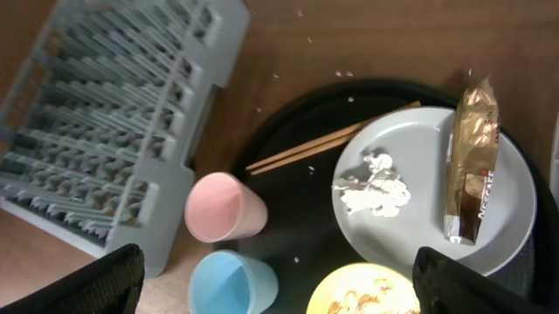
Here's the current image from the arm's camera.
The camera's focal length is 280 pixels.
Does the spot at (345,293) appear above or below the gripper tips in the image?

below

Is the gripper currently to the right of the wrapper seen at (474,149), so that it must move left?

no

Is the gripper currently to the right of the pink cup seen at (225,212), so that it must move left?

yes

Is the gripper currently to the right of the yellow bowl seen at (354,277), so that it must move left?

no

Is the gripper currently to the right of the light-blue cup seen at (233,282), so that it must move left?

yes

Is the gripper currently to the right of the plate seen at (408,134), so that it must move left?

no

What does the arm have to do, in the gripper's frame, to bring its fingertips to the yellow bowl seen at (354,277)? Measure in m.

0.074 right, 0.151 down, 0.130 forward

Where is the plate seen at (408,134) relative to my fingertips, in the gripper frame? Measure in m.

0.152 right, 0.043 down, 0.240 forward

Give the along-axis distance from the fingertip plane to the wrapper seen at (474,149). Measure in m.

0.182

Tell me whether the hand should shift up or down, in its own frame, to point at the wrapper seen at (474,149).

down

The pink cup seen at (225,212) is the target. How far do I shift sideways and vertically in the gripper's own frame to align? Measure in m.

0.065 left, 0.139 down

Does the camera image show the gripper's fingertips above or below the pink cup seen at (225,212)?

below

